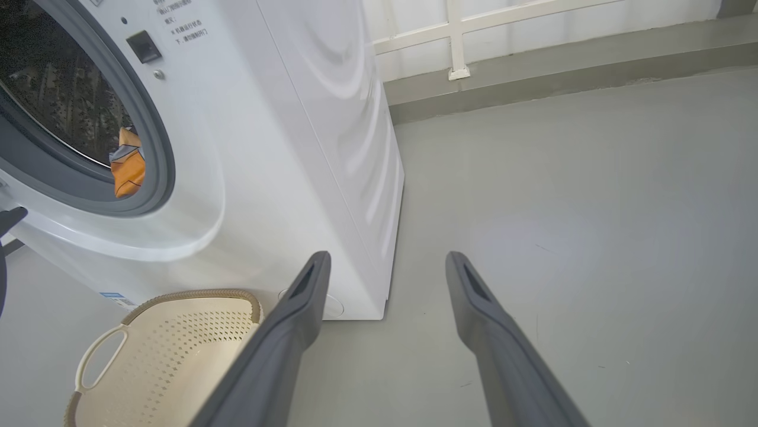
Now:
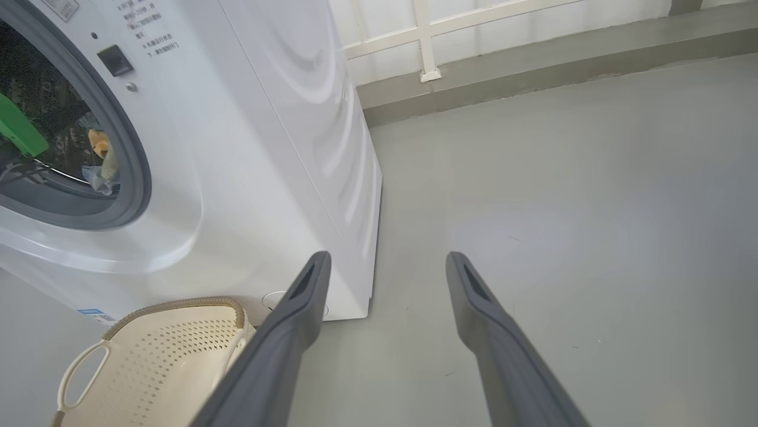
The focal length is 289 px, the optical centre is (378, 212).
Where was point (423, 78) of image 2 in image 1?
[451, 76]
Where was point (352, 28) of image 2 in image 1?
[380, 23]
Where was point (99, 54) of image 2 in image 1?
[128, 40]
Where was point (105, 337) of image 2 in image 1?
[124, 321]
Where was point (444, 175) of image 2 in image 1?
[468, 178]
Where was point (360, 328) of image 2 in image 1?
[374, 331]
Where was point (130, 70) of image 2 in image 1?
[158, 57]
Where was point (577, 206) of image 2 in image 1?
[611, 218]
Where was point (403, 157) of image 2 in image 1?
[426, 157]
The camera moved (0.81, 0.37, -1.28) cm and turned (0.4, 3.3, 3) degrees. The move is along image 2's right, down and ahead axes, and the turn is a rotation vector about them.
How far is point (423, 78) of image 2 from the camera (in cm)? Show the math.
Same point in image 1: (451, 76)
Lens distortion: small
Corrected for the turn = (451, 76) rotated by (-0.4, -3.3, -3) degrees = (426, 77)
Disparity in x = 426 - 423 = 3 px, too small to triangulate
Estimated depth ≈ 93.1 cm
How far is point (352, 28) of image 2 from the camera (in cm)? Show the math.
Same point in image 1: (380, 23)
Lens distortion: small
Corrected for the turn = (380, 23) rotated by (-0.4, -3.3, -3) degrees = (354, 26)
Disparity in x = 354 - 352 = 2 px, too small to triangulate
Estimated depth ≈ 88.5 cm
